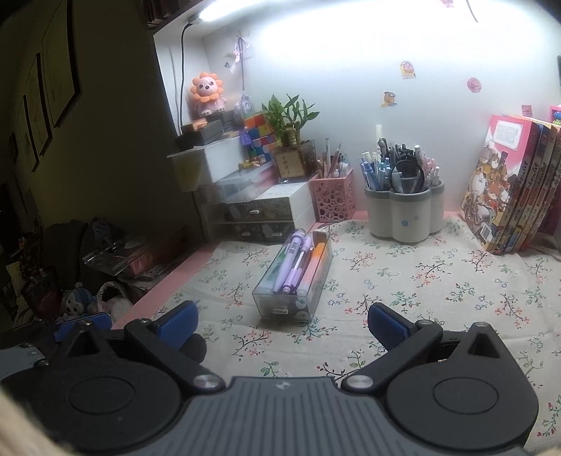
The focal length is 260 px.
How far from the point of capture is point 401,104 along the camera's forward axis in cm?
42.6

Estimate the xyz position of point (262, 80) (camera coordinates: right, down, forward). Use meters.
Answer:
(-0.044, -0.366, 0.504)

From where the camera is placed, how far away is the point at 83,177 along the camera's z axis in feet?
3.321

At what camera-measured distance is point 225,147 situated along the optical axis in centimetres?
48.8

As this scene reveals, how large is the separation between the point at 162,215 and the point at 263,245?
435 millimetres

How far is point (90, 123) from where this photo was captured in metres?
0.751

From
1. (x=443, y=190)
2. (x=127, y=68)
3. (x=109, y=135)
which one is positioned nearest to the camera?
(x=443, y=190)

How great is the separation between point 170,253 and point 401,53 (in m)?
0.788

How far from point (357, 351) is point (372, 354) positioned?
17mm

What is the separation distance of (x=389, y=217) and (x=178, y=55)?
0.573 meters

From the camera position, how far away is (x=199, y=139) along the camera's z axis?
456mm

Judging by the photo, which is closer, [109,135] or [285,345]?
[285,345]

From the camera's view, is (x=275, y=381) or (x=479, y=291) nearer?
(x=275, y=381)

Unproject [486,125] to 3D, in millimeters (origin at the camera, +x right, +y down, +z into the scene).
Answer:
(403, -233, 359)

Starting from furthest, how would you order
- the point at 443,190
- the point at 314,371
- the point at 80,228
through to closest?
the point at 80,228 > the point at 443,190 > the point at 314,371

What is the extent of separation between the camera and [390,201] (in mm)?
405

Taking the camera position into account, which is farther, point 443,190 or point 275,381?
point 443,190

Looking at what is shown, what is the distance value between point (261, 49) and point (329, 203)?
388 millimetres

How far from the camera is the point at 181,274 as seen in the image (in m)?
0.498

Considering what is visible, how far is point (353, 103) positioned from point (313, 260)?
0.340 m

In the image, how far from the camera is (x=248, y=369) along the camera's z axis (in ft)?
0.881

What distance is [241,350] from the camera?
0.296 meters

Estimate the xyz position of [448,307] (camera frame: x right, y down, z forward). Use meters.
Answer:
(0.205, 0.079, 0.268)
